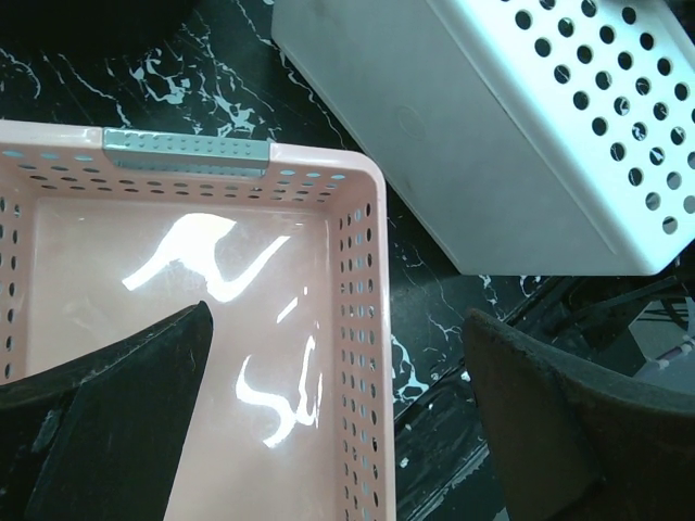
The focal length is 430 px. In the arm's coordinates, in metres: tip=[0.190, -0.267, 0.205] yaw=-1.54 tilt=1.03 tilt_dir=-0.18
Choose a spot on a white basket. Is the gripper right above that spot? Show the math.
White basket: pixel (536, 167)
Where the gripper would land: (267, 316)
Error right in the picture ≈ 0.109 m
Error up in the picture ≈ 0.073 m
Picture right, in the arm's axes = (cos(yaw), sin(yaw)) = (cos(-1.54), sin(-1.54)) = (0.031, -1.000)
Picture up, in the arm's axes = (-sin(yaw), cos(yaw)) = (1.000, 0.031)
Move = error right × picture right + error up × picture up = 0.109 × (0.031, -1.000) + 0.073 × (1.000, 0.031) = (0.076, -0.107) m
Target = tip + move = (0.190, -0.267) + (0.076, -0.107) = (0.266, -0.374) m
Distance to move = √(0.076² + (-0.107)²) = 0.131 m
Lined up (within 0.02 m)? 0.131 ≥ 0.02, so no
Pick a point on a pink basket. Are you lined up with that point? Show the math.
Pink basket: pixel (128, 227)
Where the gripper would land: (267, 316)
Error right in the picture ≈ -0.092 m
Error up in the picture ≈ 0.058 m
Picture right, in the arm's axes = (cos(yaw), sin(yaw)) = (cos(-1.54), sin(-1.54)) = (0.031, -1.000)
Picture up, in the arm's axes = (-sin(yaw), cos(yaw)) = (1.000, 0.031)
Move = error right × picture right + error up × picture up = -0.092 × (0.031, -1.000) + 0.058 × (1.000, 0.031) = (0.055, 0.094) m
Target = tip + move = (0.190, -0.267) + (0.055, 0.094) = (0.245, -0.173) m
Distance to move = √(0.055² + 0.094²) = 0.109 m
Lined up (within 0.02 m)? 0.109 ≥ 0.02, so no
